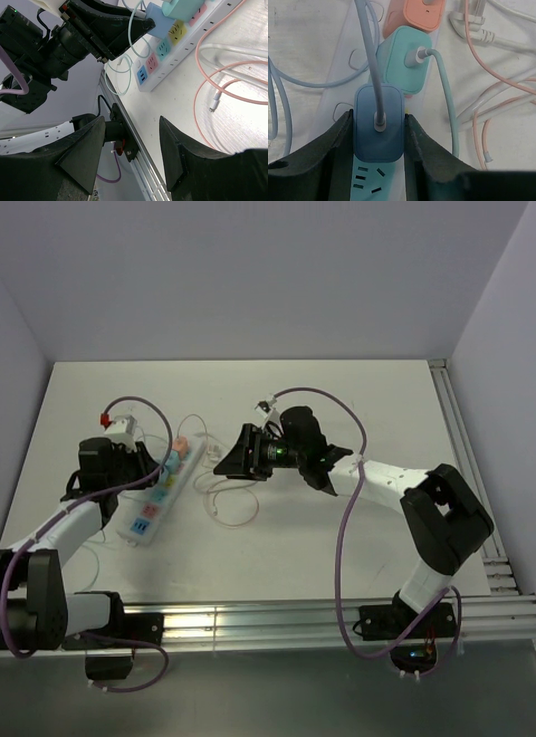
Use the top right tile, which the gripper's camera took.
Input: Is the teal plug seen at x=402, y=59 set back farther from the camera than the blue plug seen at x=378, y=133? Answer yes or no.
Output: yes
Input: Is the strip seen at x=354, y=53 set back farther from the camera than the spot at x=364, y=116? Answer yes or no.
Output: yes
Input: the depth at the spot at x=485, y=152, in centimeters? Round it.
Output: approx. 26cm
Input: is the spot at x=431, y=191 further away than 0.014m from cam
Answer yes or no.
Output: yes
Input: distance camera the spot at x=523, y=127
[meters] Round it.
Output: approx. 0.29m
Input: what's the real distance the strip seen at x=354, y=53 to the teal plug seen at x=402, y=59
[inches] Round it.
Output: approx. 3in
